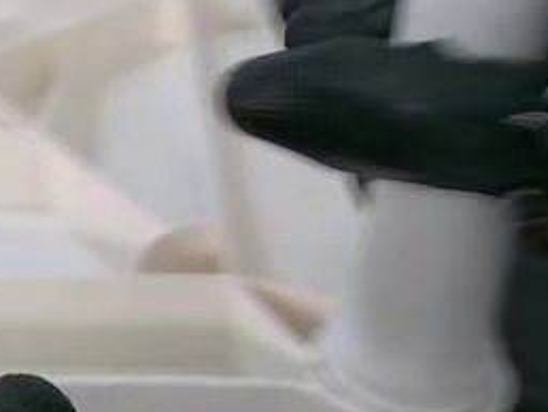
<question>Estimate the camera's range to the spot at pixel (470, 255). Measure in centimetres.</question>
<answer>roughly 20.3 cm</answer>
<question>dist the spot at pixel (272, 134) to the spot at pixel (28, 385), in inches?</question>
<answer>roughly 3.4 in</answer>
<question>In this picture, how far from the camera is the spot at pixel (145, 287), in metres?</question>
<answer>roughly 0.232 m</answer>
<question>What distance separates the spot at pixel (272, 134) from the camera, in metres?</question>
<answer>roughly 0.168 m</answer>
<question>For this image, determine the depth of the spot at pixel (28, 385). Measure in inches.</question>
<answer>roughly 3.7 in</answer>
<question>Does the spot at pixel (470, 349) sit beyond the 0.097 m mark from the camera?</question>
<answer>yes</answer>
